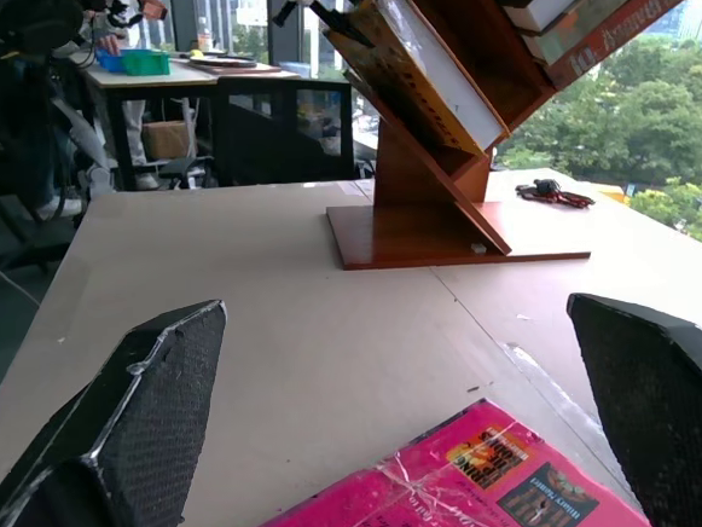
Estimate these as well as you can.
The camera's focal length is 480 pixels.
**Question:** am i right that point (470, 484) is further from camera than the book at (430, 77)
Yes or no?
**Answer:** No.

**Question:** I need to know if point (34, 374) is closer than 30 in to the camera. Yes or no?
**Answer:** Yes.

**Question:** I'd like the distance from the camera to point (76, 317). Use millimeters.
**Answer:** 409

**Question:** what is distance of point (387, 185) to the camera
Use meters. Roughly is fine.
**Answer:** 0.64

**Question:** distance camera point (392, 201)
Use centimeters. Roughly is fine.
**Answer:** 66

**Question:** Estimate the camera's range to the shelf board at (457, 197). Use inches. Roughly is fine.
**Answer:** 20

